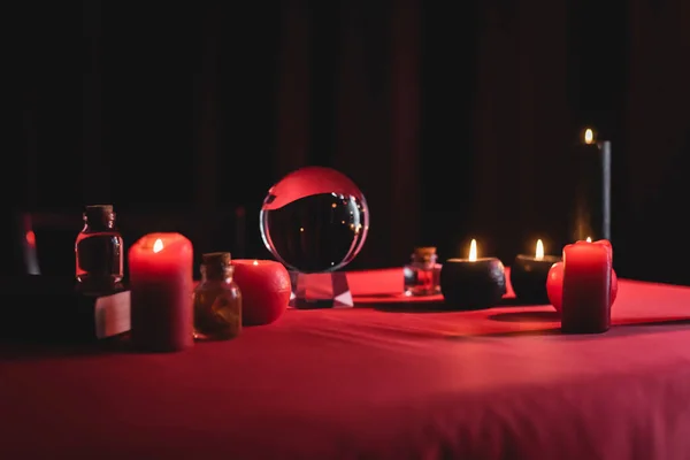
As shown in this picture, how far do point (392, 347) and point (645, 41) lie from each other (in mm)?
1590

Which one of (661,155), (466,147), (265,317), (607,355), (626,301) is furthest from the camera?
(466,147)

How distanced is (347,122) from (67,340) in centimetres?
251

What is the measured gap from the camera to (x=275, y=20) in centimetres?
329

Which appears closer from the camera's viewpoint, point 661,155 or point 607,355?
point 607,355

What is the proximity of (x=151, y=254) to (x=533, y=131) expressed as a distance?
194 centimetres

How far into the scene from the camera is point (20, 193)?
3018 mm

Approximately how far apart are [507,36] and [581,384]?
2097 millimetres

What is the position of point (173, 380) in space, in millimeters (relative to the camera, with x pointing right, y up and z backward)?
(-147, -128, -679)

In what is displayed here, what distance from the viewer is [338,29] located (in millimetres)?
3289

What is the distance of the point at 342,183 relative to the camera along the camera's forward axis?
3.65 ft

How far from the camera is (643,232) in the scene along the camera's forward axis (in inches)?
84.6

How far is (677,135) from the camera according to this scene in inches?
80.7

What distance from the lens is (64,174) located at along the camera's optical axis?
10.1ft

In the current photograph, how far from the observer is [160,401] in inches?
24.2

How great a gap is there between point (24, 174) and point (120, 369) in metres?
2.52

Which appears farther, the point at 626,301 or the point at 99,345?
the point at 626,301

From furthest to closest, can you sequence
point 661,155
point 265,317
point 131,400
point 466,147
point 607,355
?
point 466,147, point 661,155, point 265,317, point 607,355, point 131,400

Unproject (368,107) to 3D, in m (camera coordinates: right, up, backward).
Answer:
(0.10, 0.50, -3.22)

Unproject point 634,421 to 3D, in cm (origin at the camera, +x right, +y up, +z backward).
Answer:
(26, -17, -71)

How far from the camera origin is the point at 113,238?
1.04 meters

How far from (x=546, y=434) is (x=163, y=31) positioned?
2.79 meters

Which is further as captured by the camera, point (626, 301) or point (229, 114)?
point (229, 114)
